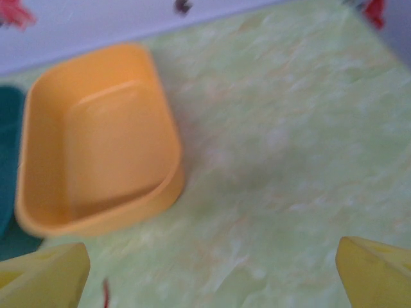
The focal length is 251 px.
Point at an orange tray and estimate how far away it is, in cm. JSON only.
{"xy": [96, 141], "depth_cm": 33.8}
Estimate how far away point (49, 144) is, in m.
0.306
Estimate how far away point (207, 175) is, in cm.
29.2
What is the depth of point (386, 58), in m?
0.344
